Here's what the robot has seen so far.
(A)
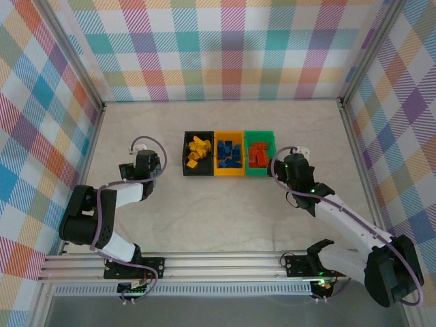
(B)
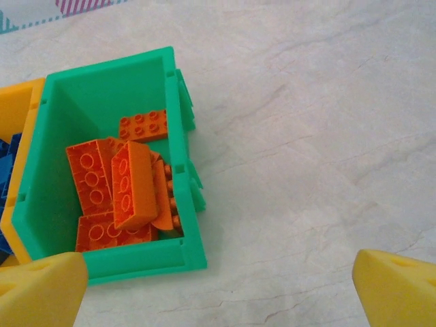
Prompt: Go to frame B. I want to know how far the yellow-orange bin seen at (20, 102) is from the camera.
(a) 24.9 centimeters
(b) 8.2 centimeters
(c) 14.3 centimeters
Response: a

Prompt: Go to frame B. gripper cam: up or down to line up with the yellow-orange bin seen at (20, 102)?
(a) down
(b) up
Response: b

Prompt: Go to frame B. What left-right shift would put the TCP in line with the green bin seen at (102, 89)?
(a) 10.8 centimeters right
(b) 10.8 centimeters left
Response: b

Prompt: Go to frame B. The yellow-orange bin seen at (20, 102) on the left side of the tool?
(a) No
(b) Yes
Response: b

